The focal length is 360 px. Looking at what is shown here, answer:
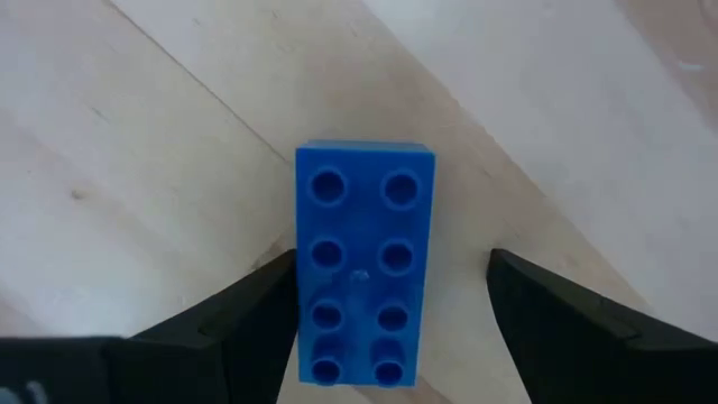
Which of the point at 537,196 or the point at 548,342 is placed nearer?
the point at 548,342

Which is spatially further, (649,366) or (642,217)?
(642,217)

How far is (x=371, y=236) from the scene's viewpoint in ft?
0.293

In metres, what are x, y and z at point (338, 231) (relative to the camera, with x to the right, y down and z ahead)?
(-0.006, 0.007, 0.089)

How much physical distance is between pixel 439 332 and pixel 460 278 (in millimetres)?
21

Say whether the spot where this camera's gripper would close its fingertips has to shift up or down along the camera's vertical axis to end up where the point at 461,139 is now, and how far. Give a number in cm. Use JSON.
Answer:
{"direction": "up", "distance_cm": 3.7}

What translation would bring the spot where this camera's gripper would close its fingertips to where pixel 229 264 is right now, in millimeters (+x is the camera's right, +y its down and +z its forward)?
(-53, 1, 6)

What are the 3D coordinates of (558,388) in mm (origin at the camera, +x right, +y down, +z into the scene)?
(40, 38, 74)

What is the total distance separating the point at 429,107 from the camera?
10.1 cm

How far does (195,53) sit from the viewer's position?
0.098 metres

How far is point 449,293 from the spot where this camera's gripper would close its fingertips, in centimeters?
2.1

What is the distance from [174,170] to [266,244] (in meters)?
0.035

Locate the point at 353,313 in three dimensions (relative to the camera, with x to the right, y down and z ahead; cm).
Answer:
(-0.3, 2.9, 9.5)

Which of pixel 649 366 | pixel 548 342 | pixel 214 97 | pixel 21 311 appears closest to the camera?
pixel 649 366

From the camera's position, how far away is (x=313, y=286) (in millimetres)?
93

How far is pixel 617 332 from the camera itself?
0.198 ft

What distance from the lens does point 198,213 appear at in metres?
0.111

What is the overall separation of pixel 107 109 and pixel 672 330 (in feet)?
0.463

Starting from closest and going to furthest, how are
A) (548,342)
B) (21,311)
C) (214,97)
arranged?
1. (548,342)
2. (214,97)
3. (21,311)

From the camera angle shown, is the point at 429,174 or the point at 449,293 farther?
the point at 449,293

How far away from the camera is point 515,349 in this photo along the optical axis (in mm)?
90

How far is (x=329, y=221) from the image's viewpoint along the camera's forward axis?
0.088m

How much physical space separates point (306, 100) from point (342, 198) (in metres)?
0.034

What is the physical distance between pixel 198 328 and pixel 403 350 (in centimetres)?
5.8

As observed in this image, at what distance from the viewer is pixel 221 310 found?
0.067 m

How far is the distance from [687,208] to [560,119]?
49mm

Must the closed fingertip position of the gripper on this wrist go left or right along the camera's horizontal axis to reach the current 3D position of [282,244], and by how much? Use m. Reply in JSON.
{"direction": "left", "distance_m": 0.036}
